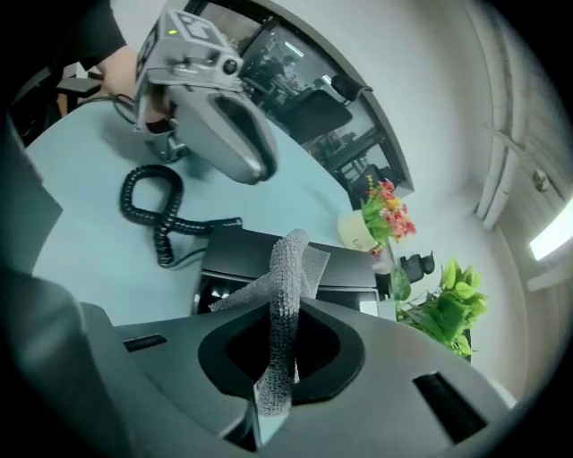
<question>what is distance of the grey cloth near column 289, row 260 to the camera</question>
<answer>Looks like 8.3cm.</answer>
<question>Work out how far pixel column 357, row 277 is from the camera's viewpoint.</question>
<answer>14.3cm or so.</answer>
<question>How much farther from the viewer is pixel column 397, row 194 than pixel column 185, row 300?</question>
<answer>Depth difference is 188.3cm.</answer>
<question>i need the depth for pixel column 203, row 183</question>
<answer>Depth: 17.0cm.</answer>
